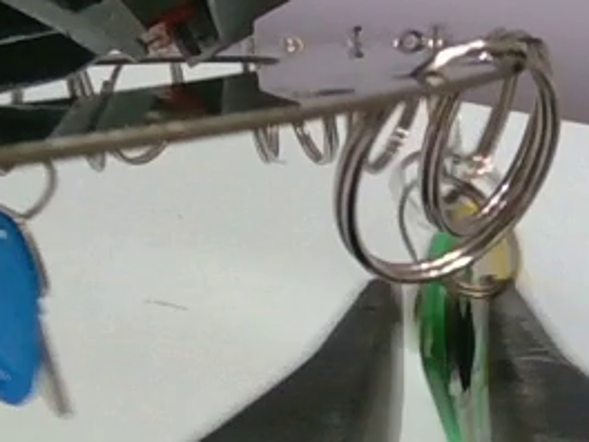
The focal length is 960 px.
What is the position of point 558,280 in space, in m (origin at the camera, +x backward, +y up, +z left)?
(-0.552, -0.035, -0.156)

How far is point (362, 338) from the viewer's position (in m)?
0.116

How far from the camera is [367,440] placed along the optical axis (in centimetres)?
8.8

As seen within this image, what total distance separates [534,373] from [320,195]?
1.731 feet

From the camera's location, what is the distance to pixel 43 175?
66.4 cm

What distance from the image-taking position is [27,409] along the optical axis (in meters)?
0.521

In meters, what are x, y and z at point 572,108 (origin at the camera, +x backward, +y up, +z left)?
(-0.728, 0.088, -0.218)

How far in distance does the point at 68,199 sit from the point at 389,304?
1.768 ft

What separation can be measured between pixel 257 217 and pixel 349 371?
51.4 centimetres

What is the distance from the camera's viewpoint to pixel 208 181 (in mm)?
647

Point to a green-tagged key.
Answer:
[445,353]

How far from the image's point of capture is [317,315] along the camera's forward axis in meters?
0.551

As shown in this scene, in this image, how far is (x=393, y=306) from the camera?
0.128 metres

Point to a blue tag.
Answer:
[5, 306]

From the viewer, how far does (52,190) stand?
650mm
